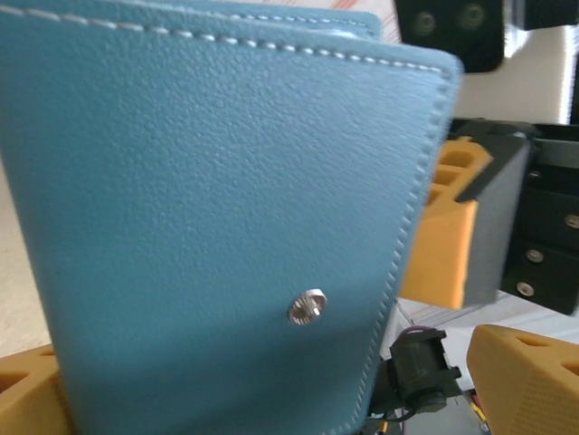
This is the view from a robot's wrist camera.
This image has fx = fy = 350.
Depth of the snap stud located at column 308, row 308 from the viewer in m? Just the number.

0.072

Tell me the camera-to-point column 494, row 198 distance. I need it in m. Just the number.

0.107

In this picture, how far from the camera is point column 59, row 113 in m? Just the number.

0.046

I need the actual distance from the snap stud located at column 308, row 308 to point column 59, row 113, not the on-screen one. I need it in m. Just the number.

0.054

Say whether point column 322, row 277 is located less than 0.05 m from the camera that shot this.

no

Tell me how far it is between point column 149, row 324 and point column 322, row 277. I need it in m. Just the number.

0.033

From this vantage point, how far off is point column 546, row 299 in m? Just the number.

0.133

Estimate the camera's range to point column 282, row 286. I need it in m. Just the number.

0.069

